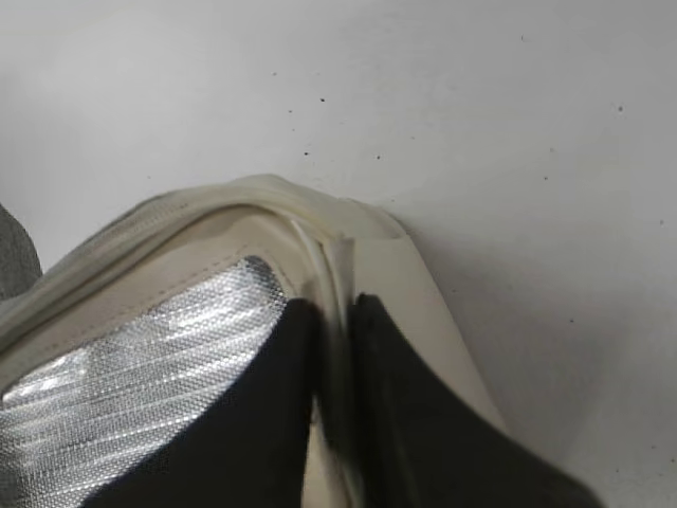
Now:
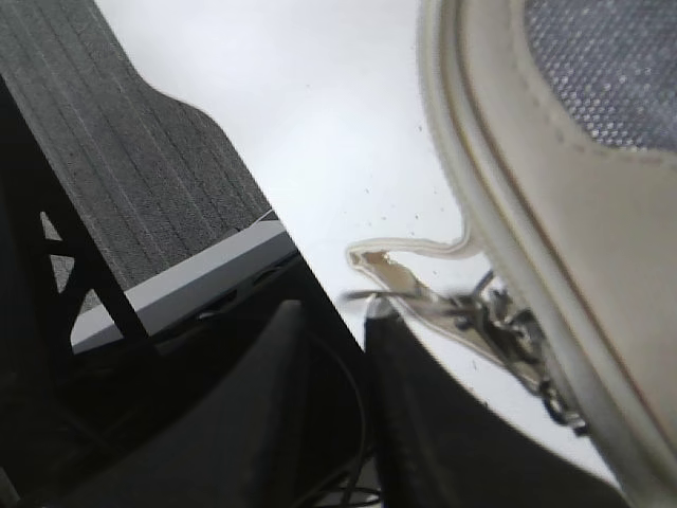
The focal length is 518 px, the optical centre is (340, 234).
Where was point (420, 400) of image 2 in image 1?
on the gripper
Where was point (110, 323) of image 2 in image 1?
out of view
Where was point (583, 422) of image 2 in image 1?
out of view
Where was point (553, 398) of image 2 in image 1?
out of view
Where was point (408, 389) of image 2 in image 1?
on the gripper
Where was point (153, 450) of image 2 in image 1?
on the gripper
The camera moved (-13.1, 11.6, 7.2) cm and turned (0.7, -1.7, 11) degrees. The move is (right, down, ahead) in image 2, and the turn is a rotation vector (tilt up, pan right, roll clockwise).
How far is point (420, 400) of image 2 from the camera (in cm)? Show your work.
In image 1: it moves with the camera, so can't triangulate
Depth ≈ 7.9 cm
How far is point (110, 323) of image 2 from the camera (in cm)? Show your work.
In image 1: out of view, so can't triangulate
Depth ≈ 49.6 cm
